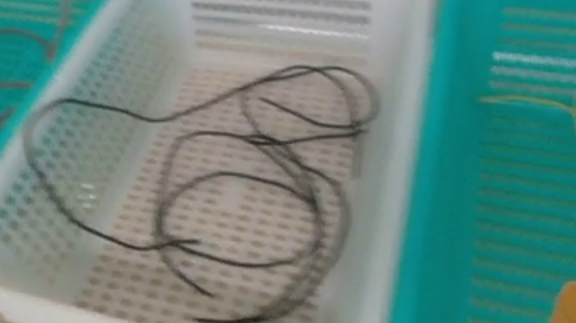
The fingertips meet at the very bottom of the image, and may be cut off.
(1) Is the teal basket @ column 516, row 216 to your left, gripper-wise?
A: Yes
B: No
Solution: B
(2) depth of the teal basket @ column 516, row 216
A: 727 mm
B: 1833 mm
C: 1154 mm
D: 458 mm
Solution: D
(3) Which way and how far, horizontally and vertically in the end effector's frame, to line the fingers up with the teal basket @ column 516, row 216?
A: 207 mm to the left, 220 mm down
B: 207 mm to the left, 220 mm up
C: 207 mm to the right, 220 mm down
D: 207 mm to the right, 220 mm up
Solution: C
